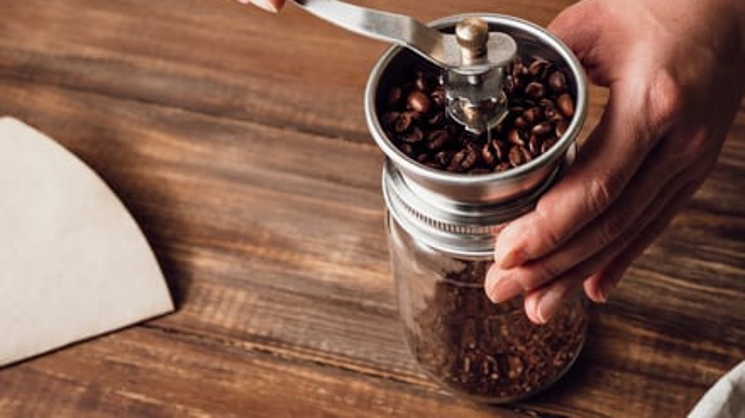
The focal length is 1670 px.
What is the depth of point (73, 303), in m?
0.735
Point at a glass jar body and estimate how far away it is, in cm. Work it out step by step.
Location: (476, 325)
Opposite edges: (391, 264), (559, 378)
Apparent size = √((559 − 391)² + (378 − 264)²) = 203 px
Physical size ≈ 8.3 cm
Distance = focal length × physical size / apparent size = 1670 × 8.3 / 203 = 68.3 cm
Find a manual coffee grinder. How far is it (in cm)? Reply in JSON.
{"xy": [454, 166], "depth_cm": 58.8}
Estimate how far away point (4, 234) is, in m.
0.757
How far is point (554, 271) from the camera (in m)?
0.617
